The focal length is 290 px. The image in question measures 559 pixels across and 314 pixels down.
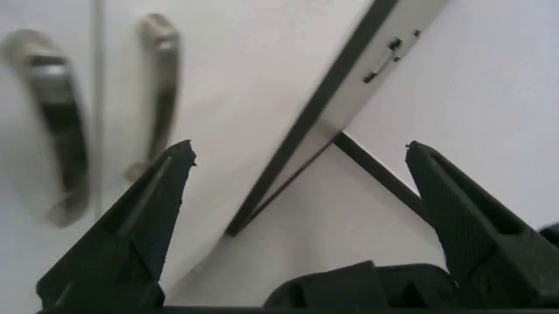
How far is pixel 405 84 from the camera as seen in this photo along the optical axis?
1084 mm

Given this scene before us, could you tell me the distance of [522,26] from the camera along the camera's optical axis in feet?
2.780

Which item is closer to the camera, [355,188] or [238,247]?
[238,247]

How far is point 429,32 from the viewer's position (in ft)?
3.172

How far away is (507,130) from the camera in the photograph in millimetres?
982

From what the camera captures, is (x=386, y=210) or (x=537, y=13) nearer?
(x=537, y=13)

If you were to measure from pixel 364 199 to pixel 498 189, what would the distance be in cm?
48.8

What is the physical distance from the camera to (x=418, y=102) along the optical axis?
1095 millimetres

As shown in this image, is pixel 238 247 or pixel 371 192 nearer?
pixel 238 247

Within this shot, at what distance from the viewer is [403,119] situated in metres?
1.132

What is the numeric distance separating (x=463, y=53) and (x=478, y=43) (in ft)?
0.159

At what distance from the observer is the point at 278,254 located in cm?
90.7

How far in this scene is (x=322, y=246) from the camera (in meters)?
1.005

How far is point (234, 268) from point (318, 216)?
1.294ft

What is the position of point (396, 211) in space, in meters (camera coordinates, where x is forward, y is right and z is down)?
(1.266, 0.529, 0.224)

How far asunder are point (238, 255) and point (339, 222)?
1.431ft

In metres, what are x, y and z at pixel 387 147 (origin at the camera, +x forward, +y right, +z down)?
(1.194, 0.458, -0.057)

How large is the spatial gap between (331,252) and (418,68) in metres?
0.742

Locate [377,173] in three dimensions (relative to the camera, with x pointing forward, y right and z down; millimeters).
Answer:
(1300, 455, 54)

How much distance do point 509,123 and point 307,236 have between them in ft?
2.636

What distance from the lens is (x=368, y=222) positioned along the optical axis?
117.4 centimetres
